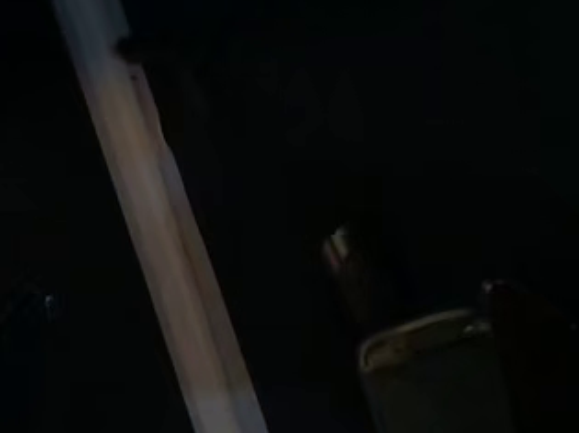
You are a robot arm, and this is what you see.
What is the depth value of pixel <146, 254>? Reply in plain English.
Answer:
It's roughly 677 millimetres from the lens.
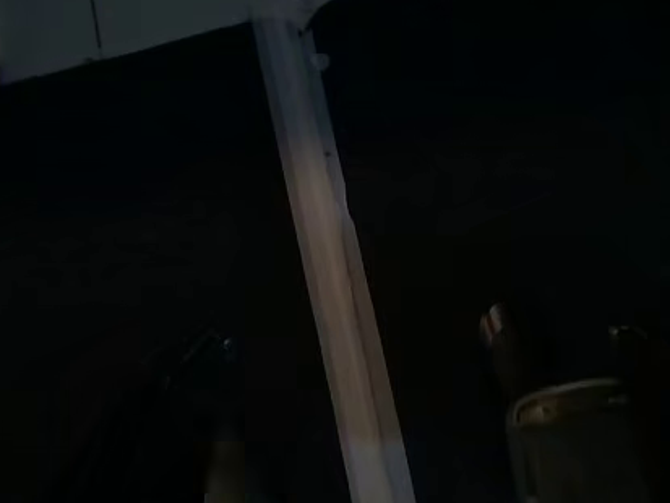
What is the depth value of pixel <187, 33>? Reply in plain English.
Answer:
It's roughly 705 millimetres from the lens.
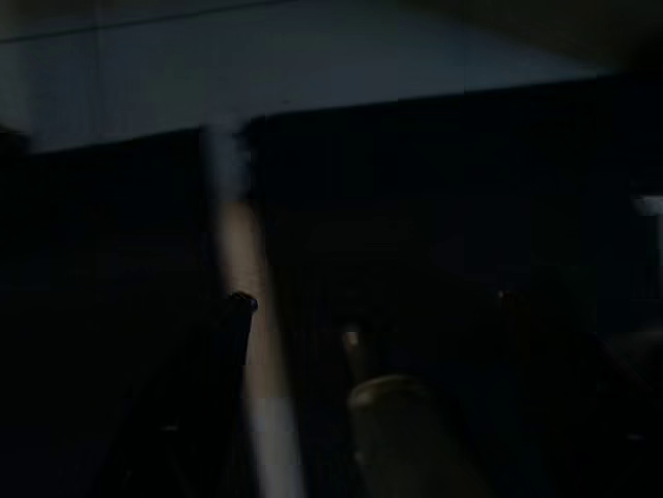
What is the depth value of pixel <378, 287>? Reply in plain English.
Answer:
It's roughly 602 millimetres from the lens.
